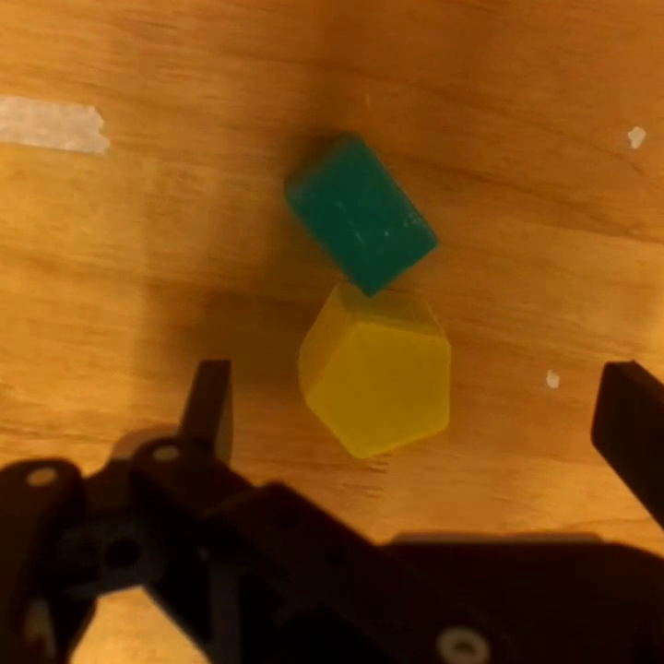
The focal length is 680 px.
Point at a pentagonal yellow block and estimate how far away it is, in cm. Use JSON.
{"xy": [374, 353], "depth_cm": 17.0}
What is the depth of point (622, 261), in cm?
20.3
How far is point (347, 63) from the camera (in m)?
0.18
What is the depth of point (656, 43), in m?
0.18
